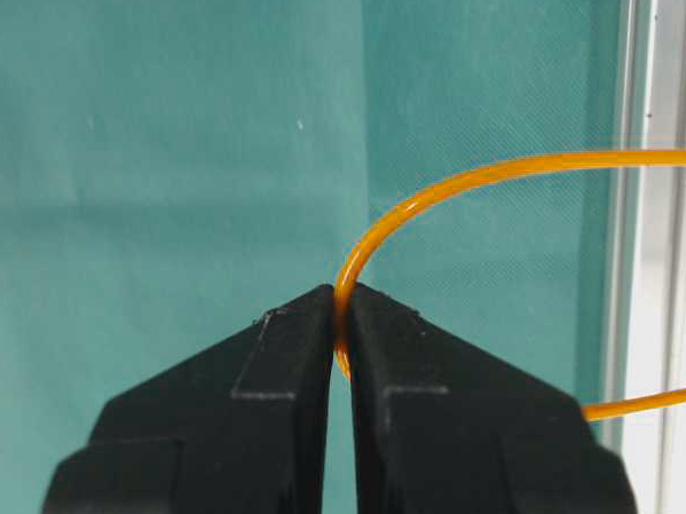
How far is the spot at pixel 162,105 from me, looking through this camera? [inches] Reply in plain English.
The spot at pixel 162,105 appears at a camera distance of 10.8 inches.
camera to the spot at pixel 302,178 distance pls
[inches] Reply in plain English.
In this image, the depth of the spot at pixel 302,178 is roughly 11.0 inches.
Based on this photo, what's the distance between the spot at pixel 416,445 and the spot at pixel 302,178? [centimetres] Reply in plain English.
The real-world distance between the spot at pixel 416,445 and the spot at pixel 302,178 is approximately 21.0 centimetres.
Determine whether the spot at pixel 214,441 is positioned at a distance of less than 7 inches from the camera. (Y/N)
Y
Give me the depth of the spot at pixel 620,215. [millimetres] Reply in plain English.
From the viewpoint of this photo, the spot at pixel 620,215 is 275 millimetres away.
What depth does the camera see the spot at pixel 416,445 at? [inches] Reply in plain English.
The distance from the camera to the spot at pixel 416,445 is 3.0 inches.
